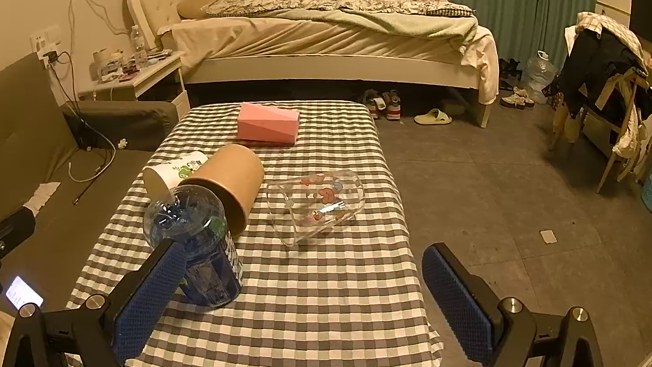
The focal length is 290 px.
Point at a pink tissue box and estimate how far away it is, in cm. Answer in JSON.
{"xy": [268, 123], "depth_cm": 45.3}
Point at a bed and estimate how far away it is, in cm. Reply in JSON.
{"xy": [329, 44], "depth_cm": 138.6}
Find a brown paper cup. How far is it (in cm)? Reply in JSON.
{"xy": [231, 184], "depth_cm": 28.6}
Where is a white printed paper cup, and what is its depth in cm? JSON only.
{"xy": [173, 168], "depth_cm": 32.7}
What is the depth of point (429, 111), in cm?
160.4
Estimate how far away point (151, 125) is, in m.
0.838
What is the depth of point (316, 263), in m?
0.289
